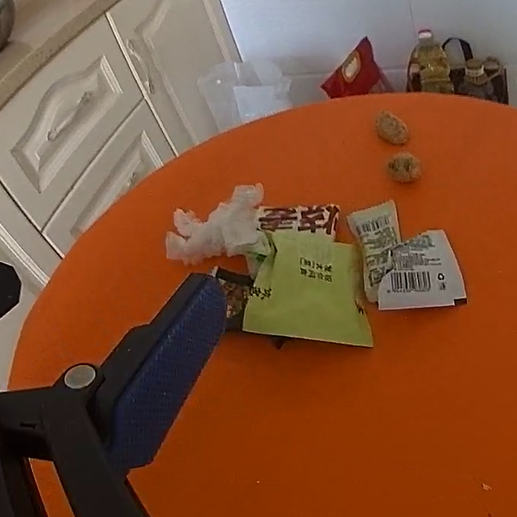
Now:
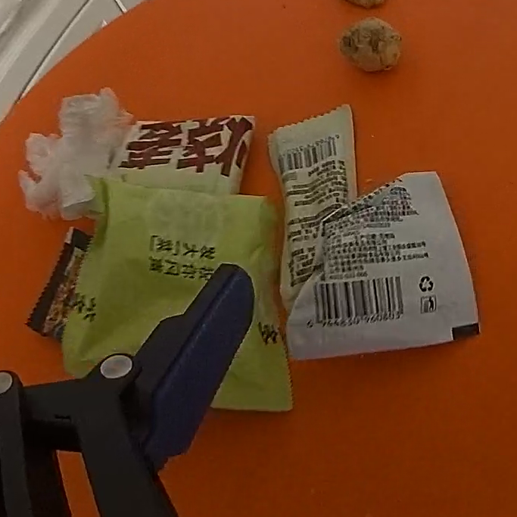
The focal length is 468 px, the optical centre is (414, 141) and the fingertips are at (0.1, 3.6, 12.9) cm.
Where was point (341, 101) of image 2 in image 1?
[387, 197]
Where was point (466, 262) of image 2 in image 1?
[460, 271]
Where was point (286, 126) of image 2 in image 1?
[357, 210]
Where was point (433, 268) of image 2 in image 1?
[444, 271]
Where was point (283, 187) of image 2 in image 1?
[361, 240]
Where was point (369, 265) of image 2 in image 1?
[415, 265]
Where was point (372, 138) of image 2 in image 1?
[408, 217]
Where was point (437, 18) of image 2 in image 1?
[439, 152]
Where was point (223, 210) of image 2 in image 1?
[334, 248]
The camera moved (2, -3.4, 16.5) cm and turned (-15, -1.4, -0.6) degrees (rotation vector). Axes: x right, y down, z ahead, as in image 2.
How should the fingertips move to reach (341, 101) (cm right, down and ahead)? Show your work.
In image 1: (387, 197)
Lens distortion: small
Without the rotation = (387, 197) rotated by (15, 1.4, 0.6) degrees = (399, 74)
Disparity in x = 399 - 341 = 58 px
Pixels from centre = 399 - 414 = -15 px
Depth = (focal length · move right - pixels from centre · move ahead) / disparity = (468 · 2 - (-15) · 16.5) / 58 = (936 - (-247.5)) / 58 = 1183.5 / 58 = 20.4 cm
Right of the camera = (x - centre x) · depth / focal length = (341 - 414) · 20.4 / 468 = -3.2 cm
Down from the camera = (y - centre y) · depth / focal length = (101 - 141) · 20.4 / 468 = -1.7 cm
From the fingertips = (right, down, depth) - fingertips = (-3.2, -1.7, 20.4) - (0.1, 3.6, 12.9) = (-3.3, -5.3, 7.5) cm
Between the fingers? no
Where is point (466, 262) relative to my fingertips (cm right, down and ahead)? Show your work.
In image 1: (460, 271)
Lens distortion: small
Without the rotation = (460, 271) rotated by (15, 1.4, 0.6) degrees = (469, 146)
Disparity in y = 146 - 262 = -116 px
Pixels from centre = 146 - 141 = 5 px
Depth = (focal length · move down - pixels from centre · move ahead) / disparity = (468 · (-3.4) - 5 · 16.5) / (-116) = (-1591.2 - 82.5) / (-116) = -1673.7 / (-116) = 14.4 cm
Right of the camera = (x - centre x) · depth / focal length = (466 - 414) · 14.4 / 468 = 1.6 cm
Down from the camera = (y - centre y) · depth / focal length = (262 - 141) · 14.4 / 468 = 3.7 cm
From the fingertips = (right, down, depth) - fingertips = (1.6, 3.7, 14.4) - (0.1, 3.6, 12.9) = (1.5, 0.1, 1.5) cm
Between the fingers? maybe
